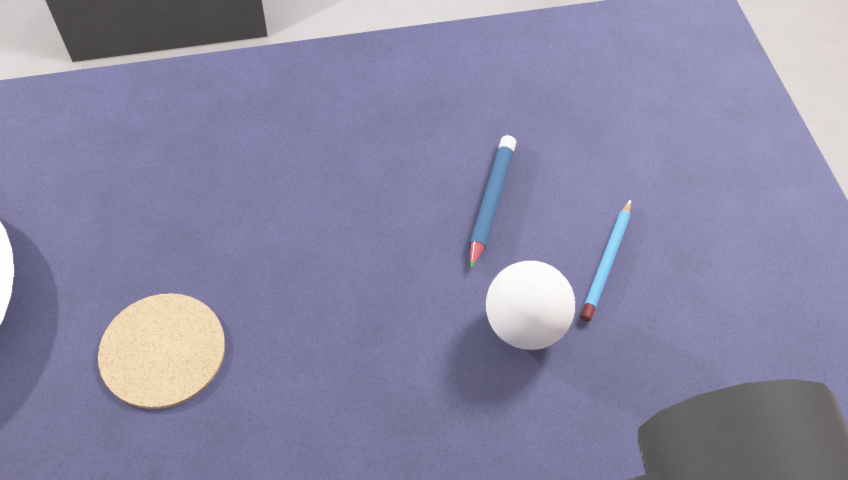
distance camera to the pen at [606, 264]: 721 mm
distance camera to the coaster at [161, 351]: 675 mm
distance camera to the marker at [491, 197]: 747 mm
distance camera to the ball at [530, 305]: 638 mm
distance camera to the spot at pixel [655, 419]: 363 mm
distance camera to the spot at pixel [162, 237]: 733 mm
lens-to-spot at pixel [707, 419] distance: 344 mm
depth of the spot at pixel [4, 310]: 669 mm
